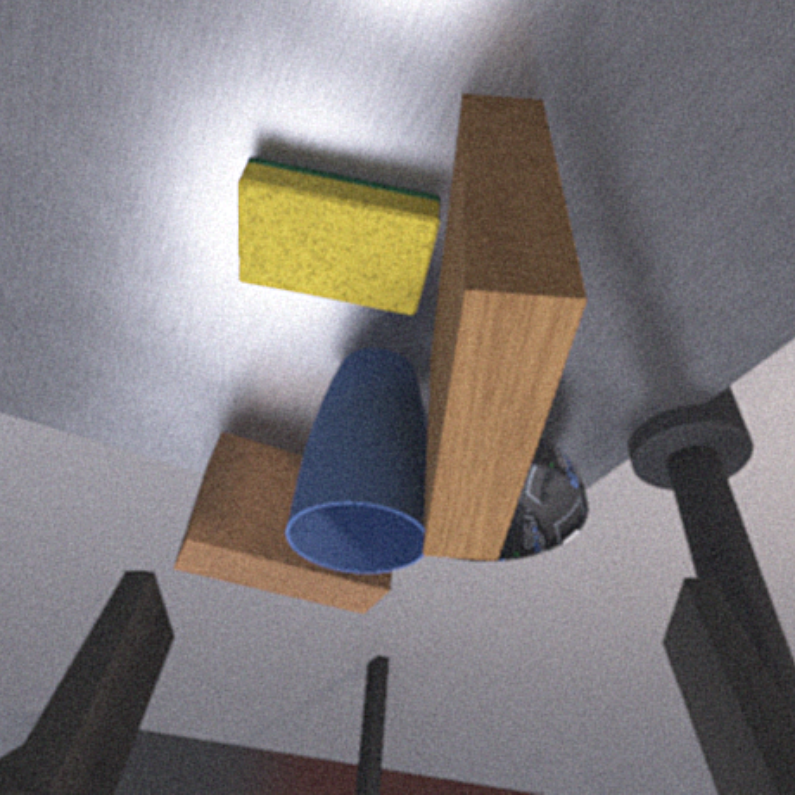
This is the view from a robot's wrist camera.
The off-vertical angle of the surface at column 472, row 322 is 90 deg.
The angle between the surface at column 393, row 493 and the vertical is 0 deg.
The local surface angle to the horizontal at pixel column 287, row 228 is 0 deg.
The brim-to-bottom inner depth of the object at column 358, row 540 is 5.1 in.
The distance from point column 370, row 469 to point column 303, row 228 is 5.4 in.
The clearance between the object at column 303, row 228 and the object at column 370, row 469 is 2.0 in.
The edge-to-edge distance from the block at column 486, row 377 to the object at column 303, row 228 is 0.2 in.
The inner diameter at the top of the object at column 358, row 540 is 3.2 in.
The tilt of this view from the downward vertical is 49 deg.
